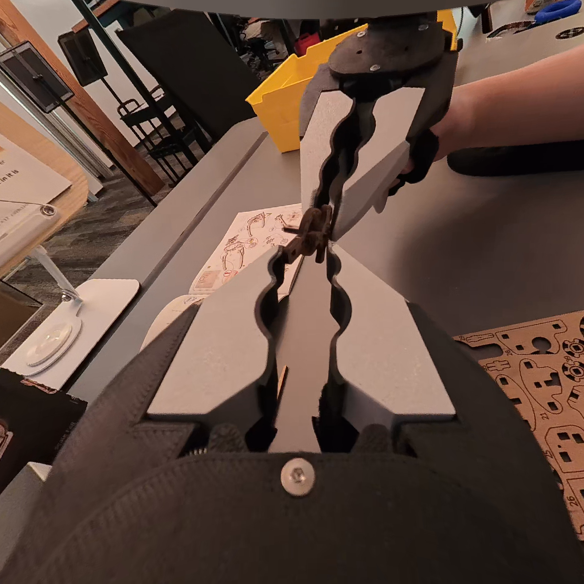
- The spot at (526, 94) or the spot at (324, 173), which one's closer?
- It looks like the spot at (324, 173) is nearer.
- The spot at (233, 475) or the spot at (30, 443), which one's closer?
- It looks like the spot at (233, 475) is nearer.
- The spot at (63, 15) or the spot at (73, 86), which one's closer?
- It looks like the spot at (73, 86) is nearer.
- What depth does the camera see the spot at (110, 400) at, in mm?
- I'd estimate 71 mm.
